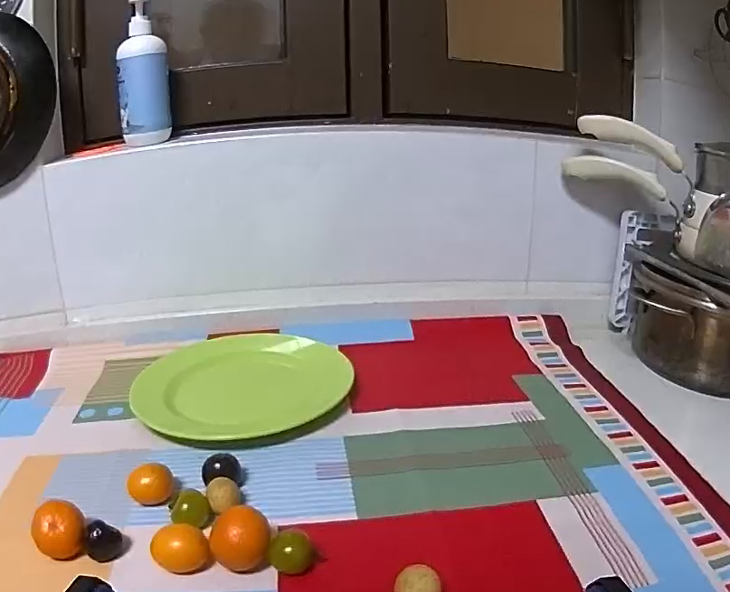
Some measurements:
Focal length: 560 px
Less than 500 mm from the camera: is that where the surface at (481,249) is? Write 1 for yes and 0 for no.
0
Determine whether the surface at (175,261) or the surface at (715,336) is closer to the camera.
The surface at (715,336).
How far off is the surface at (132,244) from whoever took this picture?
622 mm.
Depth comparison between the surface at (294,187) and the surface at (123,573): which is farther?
The surface at (294,187).
